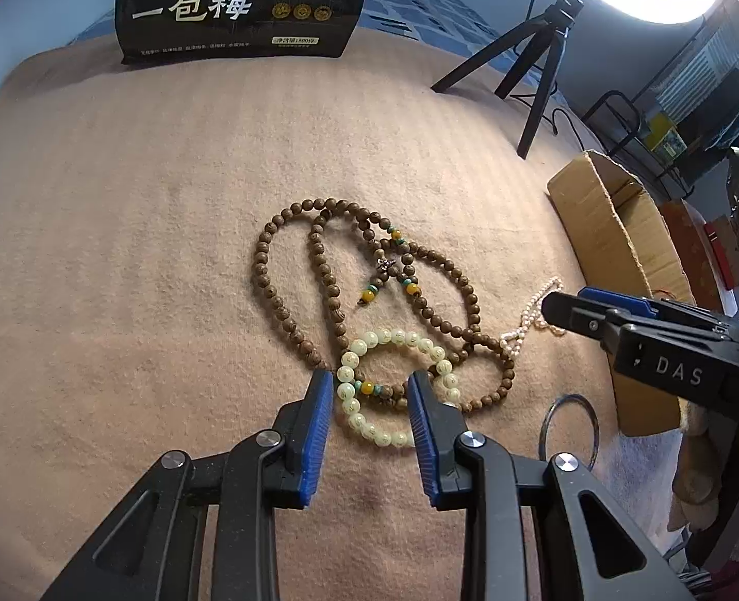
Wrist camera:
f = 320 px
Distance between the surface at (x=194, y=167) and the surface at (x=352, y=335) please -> About 13.9cm
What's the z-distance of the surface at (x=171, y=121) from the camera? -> About 16.8cm
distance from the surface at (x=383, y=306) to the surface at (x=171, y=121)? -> About 19.8cm
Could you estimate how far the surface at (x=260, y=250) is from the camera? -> About 15.2cm
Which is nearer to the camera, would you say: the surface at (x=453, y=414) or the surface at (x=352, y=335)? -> The surface at (x=453, y=414)
